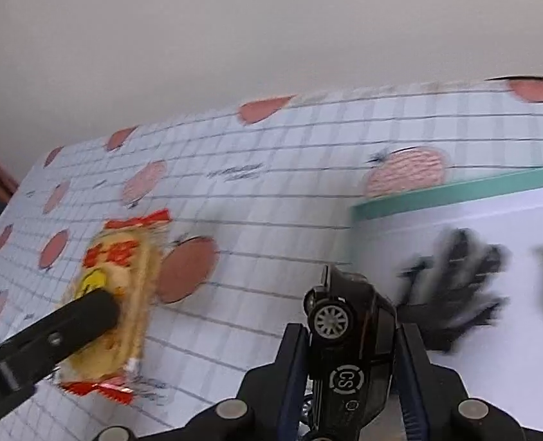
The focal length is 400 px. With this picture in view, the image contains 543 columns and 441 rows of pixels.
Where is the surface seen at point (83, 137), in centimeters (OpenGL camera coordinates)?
(-37.8, 16.2, -71.7)

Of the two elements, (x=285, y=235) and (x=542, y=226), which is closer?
(x=542, y=226)

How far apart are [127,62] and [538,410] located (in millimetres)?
593

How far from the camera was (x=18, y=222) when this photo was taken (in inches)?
25.31

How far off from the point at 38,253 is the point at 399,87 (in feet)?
1.73

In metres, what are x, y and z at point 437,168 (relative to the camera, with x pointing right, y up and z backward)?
(0.120, 0.038, -0.271)

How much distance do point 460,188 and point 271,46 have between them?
0.899ft

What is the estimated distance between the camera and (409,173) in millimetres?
281

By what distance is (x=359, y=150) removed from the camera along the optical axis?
31.9cm

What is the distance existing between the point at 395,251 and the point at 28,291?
48.7cm

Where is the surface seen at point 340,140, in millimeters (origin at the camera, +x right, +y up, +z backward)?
(58, 69, -337)

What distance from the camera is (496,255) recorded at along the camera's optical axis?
185 millimetres

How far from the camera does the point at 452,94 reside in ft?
1.01

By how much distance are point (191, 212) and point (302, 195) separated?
118mm

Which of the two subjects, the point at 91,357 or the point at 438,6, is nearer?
the point at 91,357

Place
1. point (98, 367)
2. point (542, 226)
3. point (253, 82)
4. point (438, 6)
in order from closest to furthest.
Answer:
point (98, 367) < point (542, 226) < point (438, 6) < point (253, 82)

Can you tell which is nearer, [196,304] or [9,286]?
[196,304]

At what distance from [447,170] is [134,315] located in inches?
8.90

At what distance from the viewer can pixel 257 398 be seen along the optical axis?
0.279ft

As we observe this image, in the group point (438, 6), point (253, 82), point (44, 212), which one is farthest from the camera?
point (44, 212)

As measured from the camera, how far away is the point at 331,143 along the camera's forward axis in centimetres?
34.1

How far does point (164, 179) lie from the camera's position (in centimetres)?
43.9

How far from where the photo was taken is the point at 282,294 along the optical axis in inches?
10.65
